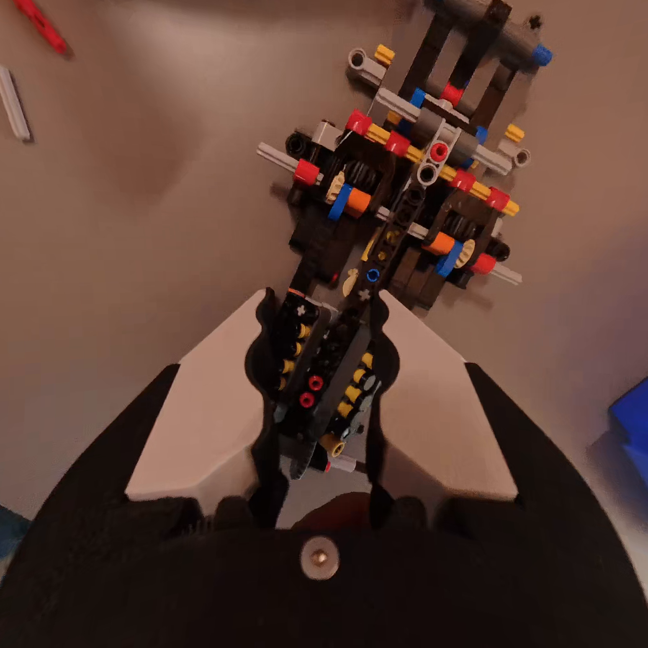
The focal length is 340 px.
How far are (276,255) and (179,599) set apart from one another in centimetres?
12.9

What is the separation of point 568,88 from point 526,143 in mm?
29

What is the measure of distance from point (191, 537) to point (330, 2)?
181mm

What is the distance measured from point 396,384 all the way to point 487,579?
44 millimetres

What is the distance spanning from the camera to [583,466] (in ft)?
0.686

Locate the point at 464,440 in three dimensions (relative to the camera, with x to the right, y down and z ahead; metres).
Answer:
(0.030, 0.025, 0.072)

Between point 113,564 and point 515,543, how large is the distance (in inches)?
2.50

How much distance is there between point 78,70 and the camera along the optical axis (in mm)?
128

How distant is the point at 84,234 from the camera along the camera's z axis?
0.463 ft

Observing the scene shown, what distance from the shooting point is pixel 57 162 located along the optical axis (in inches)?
5.26

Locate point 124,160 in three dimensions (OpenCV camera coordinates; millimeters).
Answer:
(-81, -67, 137)

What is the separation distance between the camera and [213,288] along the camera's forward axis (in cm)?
15.4

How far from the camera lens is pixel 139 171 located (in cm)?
13.9

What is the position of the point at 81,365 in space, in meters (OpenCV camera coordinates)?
(-0.111, 0.019, 0.153)

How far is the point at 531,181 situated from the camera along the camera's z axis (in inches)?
6.39

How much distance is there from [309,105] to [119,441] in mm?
141

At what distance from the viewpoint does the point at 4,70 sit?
0.396 ft

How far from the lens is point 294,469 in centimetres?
15.0
